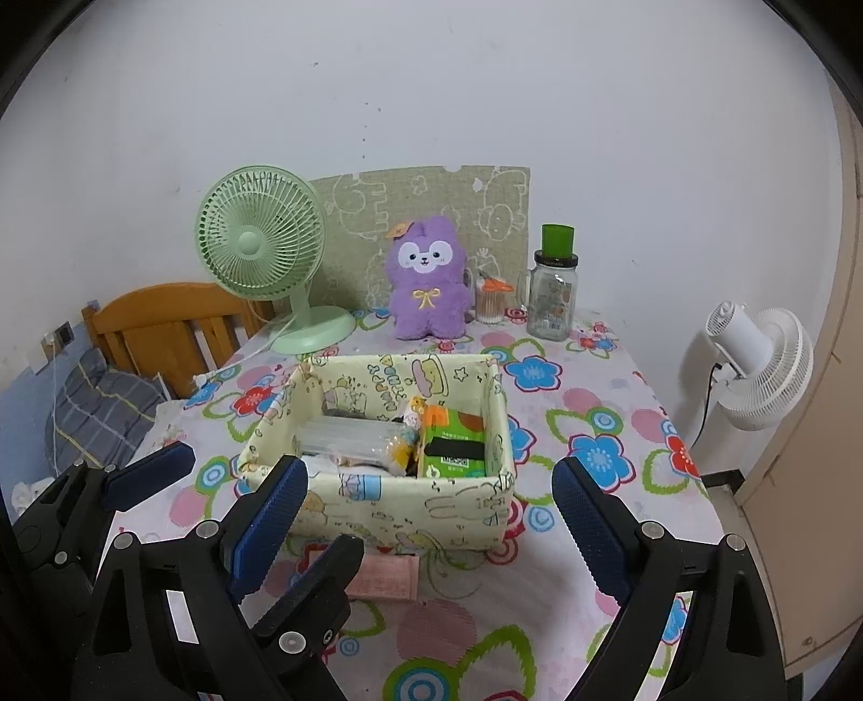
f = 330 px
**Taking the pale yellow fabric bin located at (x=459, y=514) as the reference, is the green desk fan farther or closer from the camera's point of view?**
farther

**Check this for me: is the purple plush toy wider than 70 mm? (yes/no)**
yes

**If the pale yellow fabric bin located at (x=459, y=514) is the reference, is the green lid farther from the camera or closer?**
farther

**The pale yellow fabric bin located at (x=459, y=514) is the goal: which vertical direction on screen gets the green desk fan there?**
down

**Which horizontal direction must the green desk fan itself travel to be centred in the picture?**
right

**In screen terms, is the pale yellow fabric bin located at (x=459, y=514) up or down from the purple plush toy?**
down

